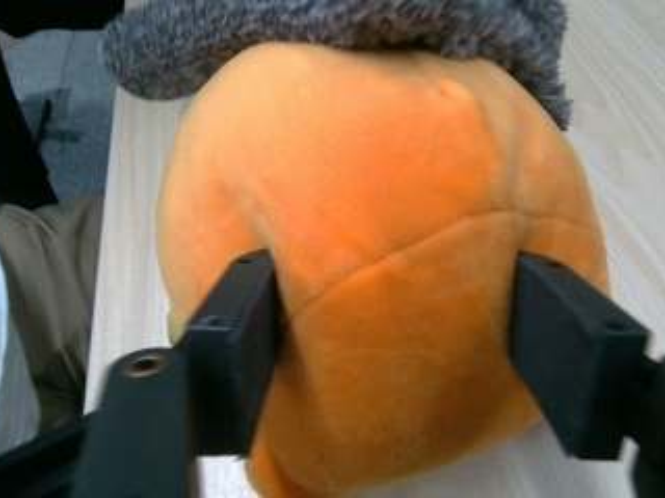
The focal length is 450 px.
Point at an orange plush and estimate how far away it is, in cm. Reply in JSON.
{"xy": [377, 162], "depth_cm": 8.4}
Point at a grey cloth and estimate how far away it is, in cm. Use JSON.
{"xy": [169, 42], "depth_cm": 13.3}
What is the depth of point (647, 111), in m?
0.236
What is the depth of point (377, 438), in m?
0.086
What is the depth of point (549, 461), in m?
0.145
